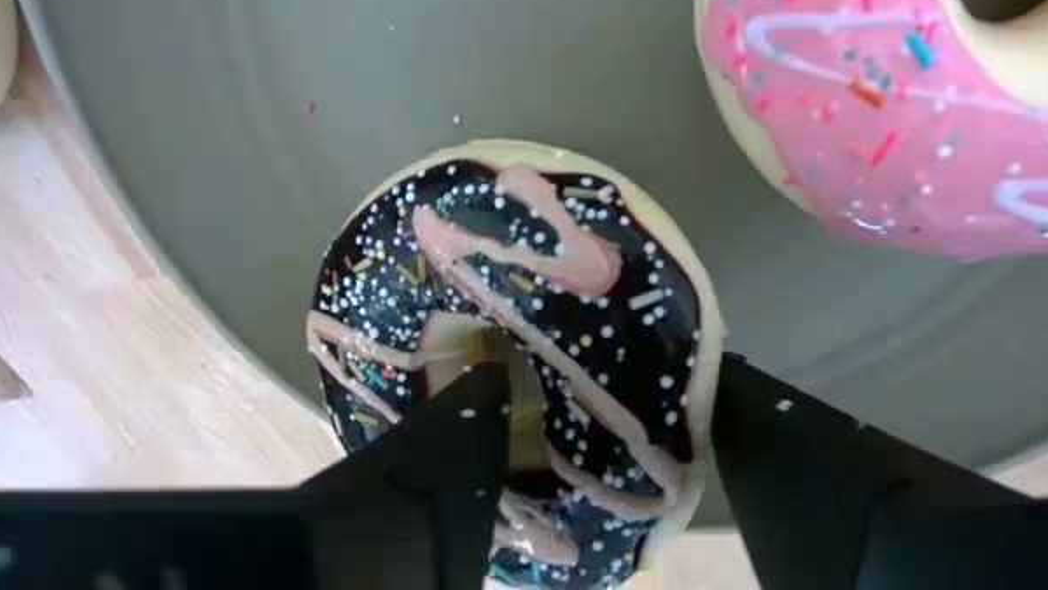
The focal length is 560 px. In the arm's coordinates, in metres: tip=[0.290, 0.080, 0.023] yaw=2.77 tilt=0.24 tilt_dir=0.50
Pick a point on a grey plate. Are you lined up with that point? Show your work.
Grey plate: pixel (219, 118)
Spot straight below the gripper: (609, 373)
Gap right in the picture ≈ -0.080 m
Gap up in the picture ≈ 0.042 m
Picture right, in the arm's axes = (cos(yaw), sin(yaw)) = (cos(2.77), sin(2.77)) = (-0.932, 0.363)
Picture up, in the arm's axes = (-sin(yaw), cos(yaw)) = (-0.363, -0.932)
Move = gap right × picture right + gap up × picture up = -0.080 × (-0.932, 0.363) + 0.042 × (-0.363, -0.932) = (0.059, -0.068) m
New position = tip + move = (0.290, 0.080) + (0.059, -0.068) = (0.349, 0.012) m
Distance to move = √(0.059² + (-0.068)²) = 0.090 m
Lined up (within 0.02 m)? 0.090 ≥ 0.02, so no
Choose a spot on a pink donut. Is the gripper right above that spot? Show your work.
Pink donut: pixel (901, 81)
Spot straight below the gripper: (609, 373)
Gap right in the picture ≈ 0.031 m
Gap up in the picture ≈ 0.058 m
Picture right, in the arm's axes = (cos(yaw), sin(yaw)) = (cos(2.77), sin(2.77)) = (-0.932, 0.363)
Picture up, in the arm's axes = (-sin(yaw), cos(yaw)) = (-0.363, -0.932)
Move = gap right × picture right + gap up × picture up = 0.031 × (-0.932, 0.363) + 0.058 × (-0.363, -0.932) = (-0.050, -0.043) m
New position = tip + move = (0.290, 0.080) + (-0.050, -0.043) = (0.240, 0.037) m
Distance to move = √((-0.050)² + (-0.043)²) = 0.066 m
Lined up (within 0.02 m)? 0.066 ≥ 0.02, so no
